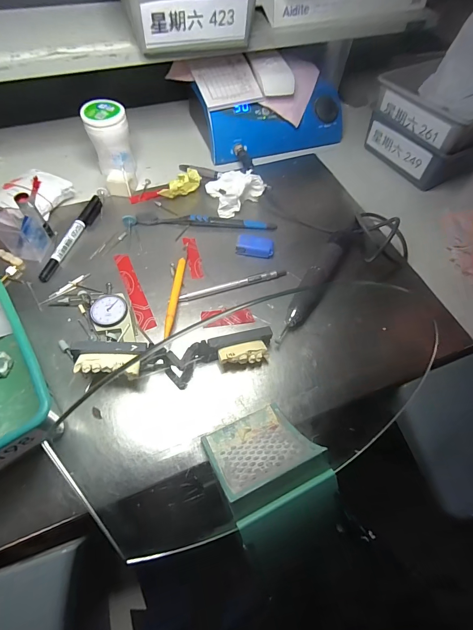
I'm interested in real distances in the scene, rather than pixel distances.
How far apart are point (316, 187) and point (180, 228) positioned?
21.5 cm

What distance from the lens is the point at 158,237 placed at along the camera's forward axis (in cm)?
41.3

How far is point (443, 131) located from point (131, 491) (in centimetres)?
55.5

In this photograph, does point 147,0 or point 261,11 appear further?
point 261,11

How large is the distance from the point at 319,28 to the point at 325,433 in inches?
21.72

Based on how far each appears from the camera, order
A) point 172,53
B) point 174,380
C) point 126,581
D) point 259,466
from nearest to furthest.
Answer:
point 259,466 → point 174,380 → point 172,53 → point 126,581

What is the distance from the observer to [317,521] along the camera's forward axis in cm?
38.0

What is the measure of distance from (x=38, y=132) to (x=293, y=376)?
559mm

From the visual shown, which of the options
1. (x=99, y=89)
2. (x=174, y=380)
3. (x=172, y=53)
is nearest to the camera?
(x=174, y=380)

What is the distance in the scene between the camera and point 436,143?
441 mm

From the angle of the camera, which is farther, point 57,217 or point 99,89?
point 99,89

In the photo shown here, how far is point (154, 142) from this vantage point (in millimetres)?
517

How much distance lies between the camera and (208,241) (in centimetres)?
41.2

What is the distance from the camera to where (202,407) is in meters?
0.31

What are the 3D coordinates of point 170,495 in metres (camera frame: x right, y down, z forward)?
(-0.077, 0.212, 0.381)

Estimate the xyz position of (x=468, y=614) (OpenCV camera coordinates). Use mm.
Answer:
(213, 276, 299)

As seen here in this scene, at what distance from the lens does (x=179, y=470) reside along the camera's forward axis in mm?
279

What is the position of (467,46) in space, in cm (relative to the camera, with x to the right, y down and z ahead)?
(35.6, -41.4, 50.1)

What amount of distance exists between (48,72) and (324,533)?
610 mm

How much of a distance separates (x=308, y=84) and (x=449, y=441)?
0.52 metres

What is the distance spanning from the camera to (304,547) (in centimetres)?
36.9

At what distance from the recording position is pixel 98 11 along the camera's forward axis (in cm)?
42.3
